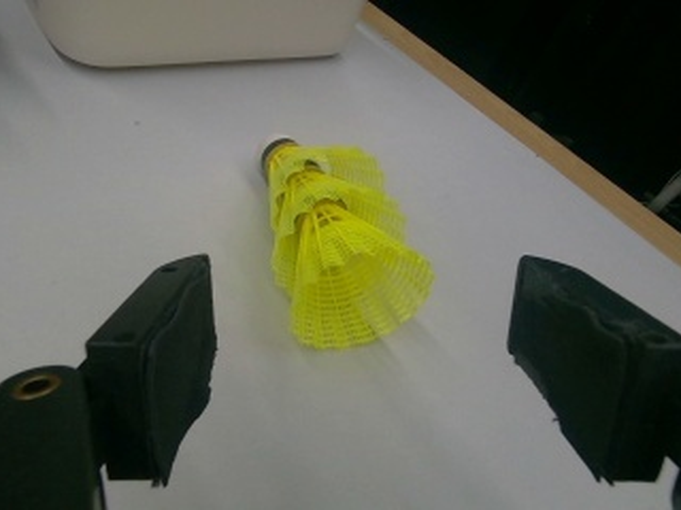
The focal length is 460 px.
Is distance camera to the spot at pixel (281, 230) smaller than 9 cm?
No.
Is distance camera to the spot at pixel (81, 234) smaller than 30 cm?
Yes.
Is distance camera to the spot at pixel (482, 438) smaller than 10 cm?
No.
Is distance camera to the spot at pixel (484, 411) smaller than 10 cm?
No.
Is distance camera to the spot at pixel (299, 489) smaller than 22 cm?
Yes.
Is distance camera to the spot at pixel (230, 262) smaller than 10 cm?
No.
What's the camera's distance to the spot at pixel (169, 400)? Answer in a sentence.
The depth is 7.2 cm.
